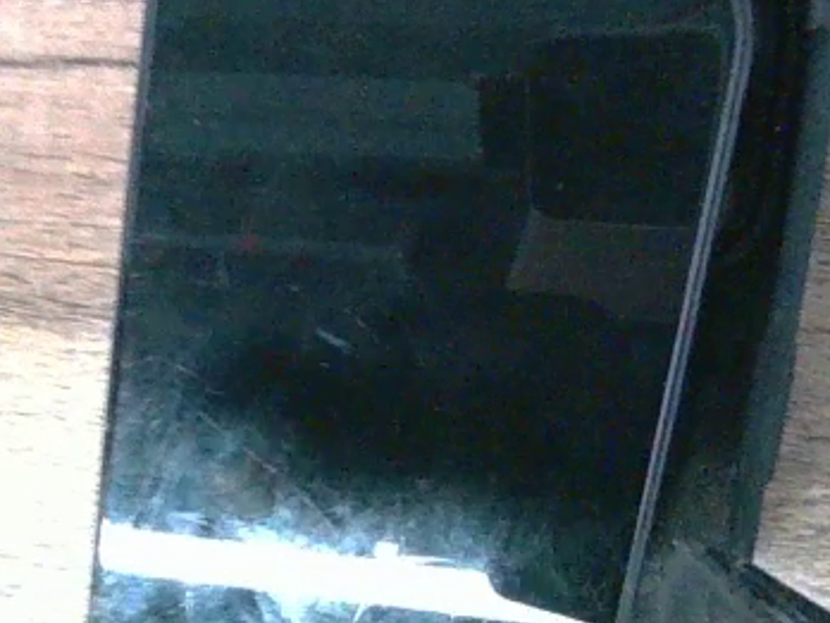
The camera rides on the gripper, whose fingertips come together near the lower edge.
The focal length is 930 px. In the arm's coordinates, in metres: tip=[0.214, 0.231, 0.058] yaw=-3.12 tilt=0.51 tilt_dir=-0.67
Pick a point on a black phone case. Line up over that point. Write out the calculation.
Black phone case: at (721, 459)
Where the gripper would land: (387, 518)
Offset right in the image ~ 0.037 m
Offset up in the image ~ 0.010 m
Image right, in the arm's axes = (cos(yaw), sin(yaw)) = (cos(-3.12), sin(-3.12)) = (-1.000, -0.022)
Image up, in the arm's axes = (-sin(yaw), cos(yaw)) = (0.022, -1.000)
Move = offset right * image right + offset up * image up = 0.037 * (-1.000, -0.022) + 0.010 * (0.022, -1.000) = (-0.037, -0.011) m
New position = tip + move = (0.214, 0.231) + (-0.037, -0.011) = (0.177, 0.220) m
Distance to move = sqrt((-0.037)**2 + (-0.011)**2) = 0.039 m
Lined up before the move (within 0.02 m)? 0.039 >= 0.02, so no
